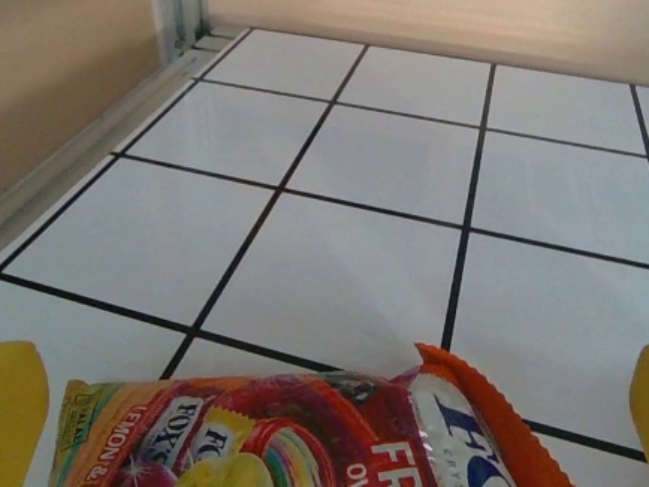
Prompt: How much up or down, in tool terms, separates the jaws' aim from the candy bag @ (299, 447)?
Response: Down 6.5 cm

Prompt: Could you tell me how far to the left or right the candy bag @ (299, 447) is from the fingers?
Response: Left 0.9 cm

Prompt: Tool tip moves 8.6 cm along its heading. Still short of the candy bag @ (299, 447) afterwards? Reply YES or NO.
Response: NO

